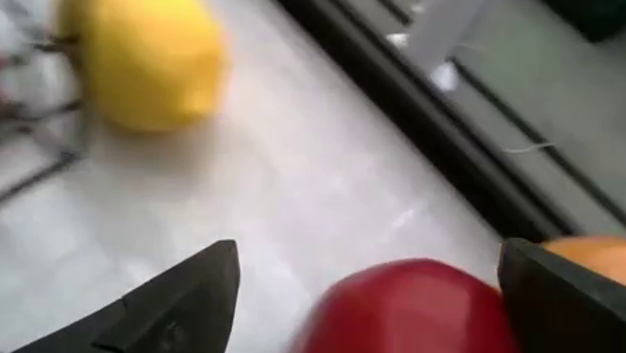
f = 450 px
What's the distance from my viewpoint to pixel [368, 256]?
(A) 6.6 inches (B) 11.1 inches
(A) 6.6 inches
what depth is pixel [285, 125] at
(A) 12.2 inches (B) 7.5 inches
(B) 7.5 inches
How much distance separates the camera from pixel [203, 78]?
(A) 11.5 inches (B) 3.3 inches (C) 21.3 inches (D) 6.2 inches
(D) 6.2 inches
